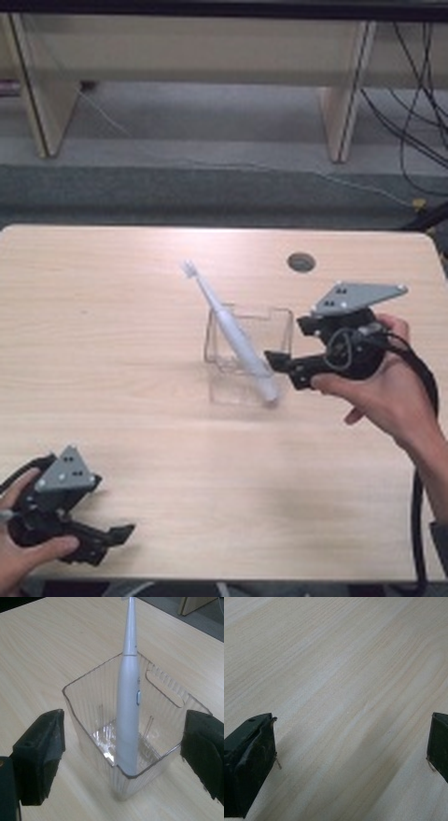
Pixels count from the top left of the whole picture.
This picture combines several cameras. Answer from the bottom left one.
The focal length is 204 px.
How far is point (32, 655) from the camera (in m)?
0.388
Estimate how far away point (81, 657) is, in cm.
38.4
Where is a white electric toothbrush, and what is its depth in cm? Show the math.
Pixel: (128, 704)
Edges: (118, 686), (139, 686)
Apparent span = 139 − 118 = 21 px
Real span ≈ 2.2 cm
Distance from the camera = focal length × real span / apparent span = 204 × 2.2 / 21 = 21.4 cm
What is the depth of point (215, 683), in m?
0.350
